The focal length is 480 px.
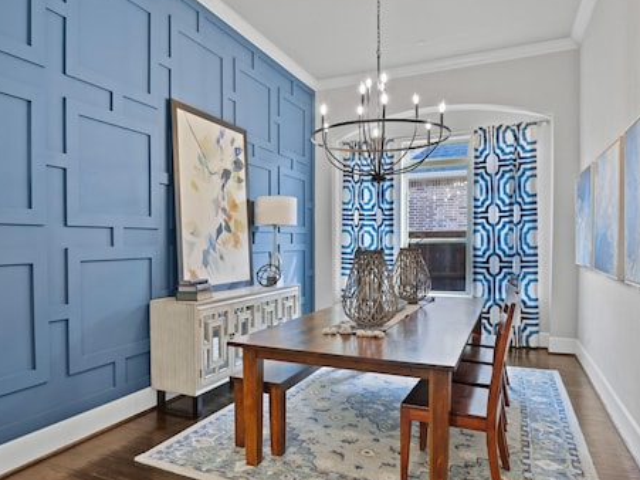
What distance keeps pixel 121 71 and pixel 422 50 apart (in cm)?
324

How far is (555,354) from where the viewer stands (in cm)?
499

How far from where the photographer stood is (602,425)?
309 centimetres

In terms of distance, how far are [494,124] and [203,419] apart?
447 centimetres

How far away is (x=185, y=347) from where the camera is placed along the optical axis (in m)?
3.10

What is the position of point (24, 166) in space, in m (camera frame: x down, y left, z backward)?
(-0.38, 1.52, -2.34)

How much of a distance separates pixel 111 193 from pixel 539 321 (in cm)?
454

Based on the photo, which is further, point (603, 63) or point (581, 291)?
point (581, 291)

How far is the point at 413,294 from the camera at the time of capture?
365 centimetres

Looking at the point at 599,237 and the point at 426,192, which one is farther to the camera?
the point at 426,192

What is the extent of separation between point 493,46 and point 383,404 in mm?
3778

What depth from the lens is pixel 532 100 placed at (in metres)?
5.05

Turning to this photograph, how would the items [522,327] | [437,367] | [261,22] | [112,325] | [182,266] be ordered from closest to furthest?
[437,367]
[112,325]
[182,266]
[261,22]
[522,327]

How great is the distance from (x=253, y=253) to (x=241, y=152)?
97 cm

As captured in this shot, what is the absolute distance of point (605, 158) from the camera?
331cm

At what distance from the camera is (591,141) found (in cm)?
418

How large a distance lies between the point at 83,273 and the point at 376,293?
1.69m

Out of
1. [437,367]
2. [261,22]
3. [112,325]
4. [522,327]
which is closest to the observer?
[437,367]

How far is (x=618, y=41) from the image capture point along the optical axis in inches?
126

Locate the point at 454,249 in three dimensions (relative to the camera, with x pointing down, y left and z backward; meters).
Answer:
(0.10, -1.58, -5.77)

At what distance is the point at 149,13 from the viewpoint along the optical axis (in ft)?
10.5

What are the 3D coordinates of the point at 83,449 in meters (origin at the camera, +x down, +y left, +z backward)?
(1.15, 1.30, -2.56)

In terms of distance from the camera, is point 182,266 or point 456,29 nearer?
point 182,266
